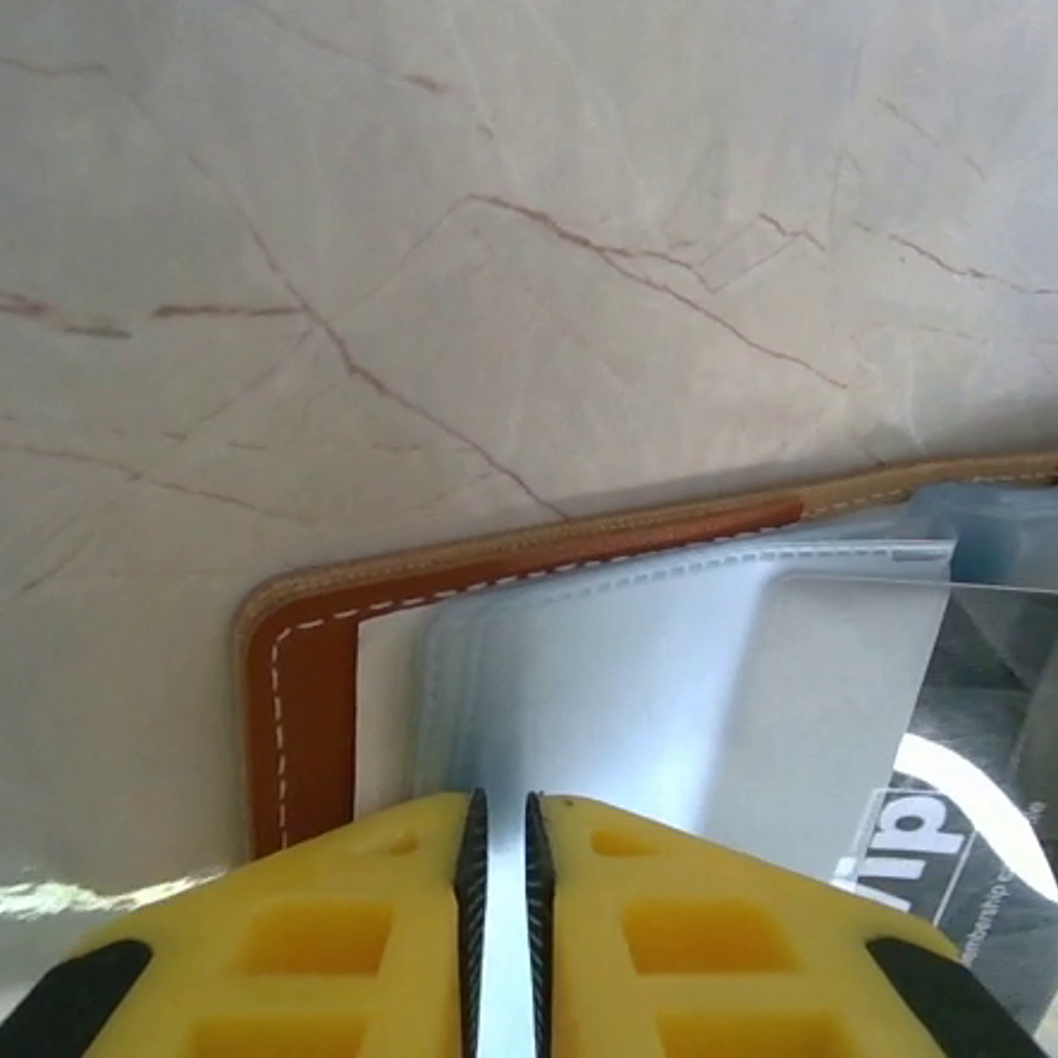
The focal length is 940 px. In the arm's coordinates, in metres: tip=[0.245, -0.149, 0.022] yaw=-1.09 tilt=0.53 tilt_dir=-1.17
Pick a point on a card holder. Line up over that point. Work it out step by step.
Card holder: pixel (299, 622)
Going straight down, the gripper lands at: (488, 816)
Offset right in the picture: about -0.017 m
Offset up in the picture: about 0.029 m
Picture right, in the arm's axes = (cos(yaw), sin(yaw)) = (cos(-1.09), sin(-1.09)) = (0.462, -0.887)
Picture up, in the arm's axes = (-sin(yaw), cos(yaw)) = (0.887, 0.462)
Move = offset right * picture right + offset up * picture up = -0.017 * (0.462, -0.887) + 0.029 * (0.887, 0.462) = (0.018, 0.028) m
Target = tip + move = (0.245, -0.149) + (0.018, 0.028) = (0.263, -0.121) m
Length of the move = sqrt(0.018^2 + 0.028^2) = 0.033 m
Lined up before moving (within 0.02 m)? 0.033 >= 0.02, so no
